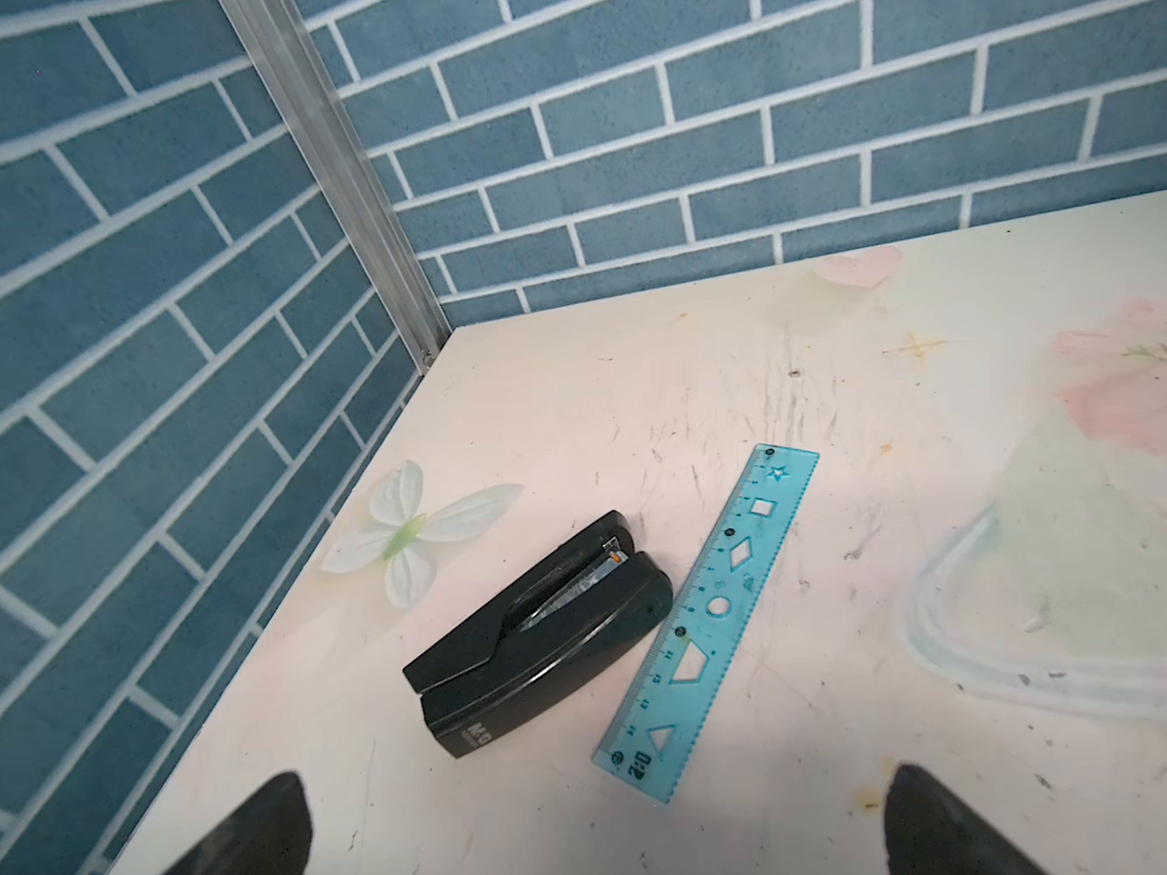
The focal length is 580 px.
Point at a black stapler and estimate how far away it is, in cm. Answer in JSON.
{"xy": [539, 636], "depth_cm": 21.6}
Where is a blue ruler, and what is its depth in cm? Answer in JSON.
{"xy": [711, 621], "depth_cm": 22.5}
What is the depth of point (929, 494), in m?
0.24
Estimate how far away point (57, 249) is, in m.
0.29
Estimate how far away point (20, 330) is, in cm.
27.4
